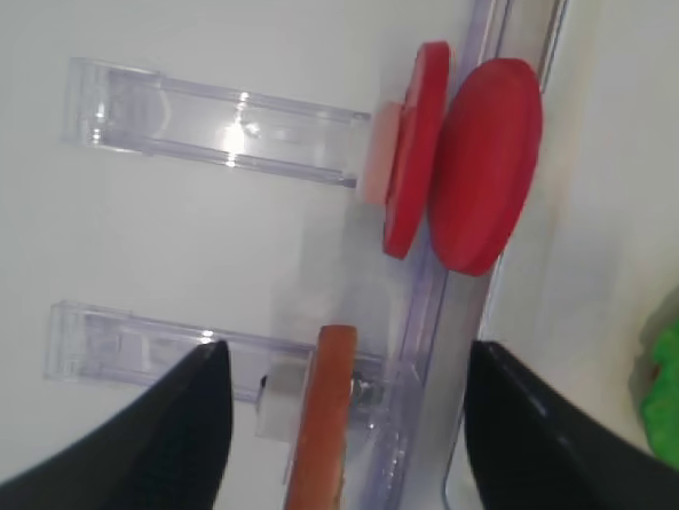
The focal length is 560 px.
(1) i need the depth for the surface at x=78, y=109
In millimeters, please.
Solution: Approximately 255 millimeters.
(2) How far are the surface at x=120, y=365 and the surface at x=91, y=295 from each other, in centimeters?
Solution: About 3.8 centimeters apart.
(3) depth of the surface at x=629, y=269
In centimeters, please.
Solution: Maybe 26.4 centimeters.
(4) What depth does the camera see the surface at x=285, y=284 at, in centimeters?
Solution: I'd estimate 27.1 centimeters.
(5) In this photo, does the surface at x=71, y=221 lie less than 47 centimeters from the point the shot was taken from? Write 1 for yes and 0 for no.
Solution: 1
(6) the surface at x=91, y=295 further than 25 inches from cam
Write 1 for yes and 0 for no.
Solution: 0
